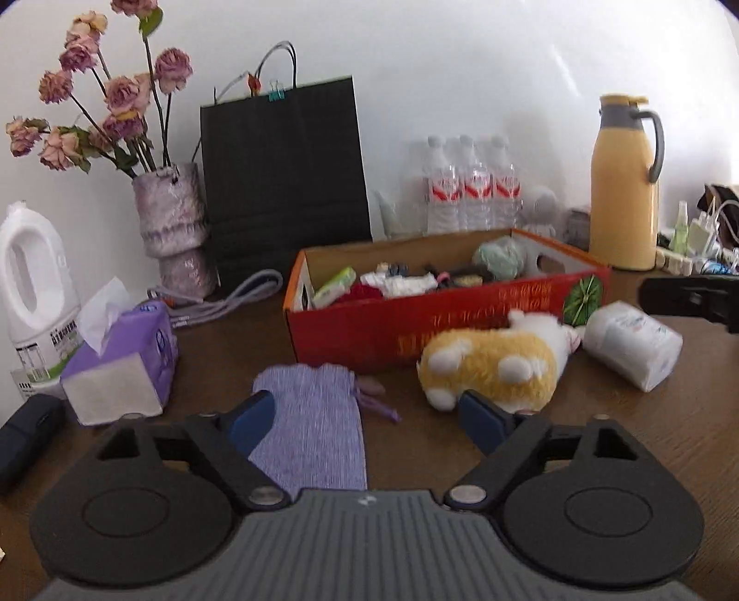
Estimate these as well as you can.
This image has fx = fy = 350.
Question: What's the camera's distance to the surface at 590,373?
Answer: approx. 252 millimetres

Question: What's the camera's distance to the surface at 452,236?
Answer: approx. 487 millimetres

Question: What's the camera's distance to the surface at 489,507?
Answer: approx. 57 millimetres

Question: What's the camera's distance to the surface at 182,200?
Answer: approx. 478 millimetres

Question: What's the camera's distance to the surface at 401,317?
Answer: approx. 277 millimetres

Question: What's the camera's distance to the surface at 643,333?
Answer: approx. 220 millimetres

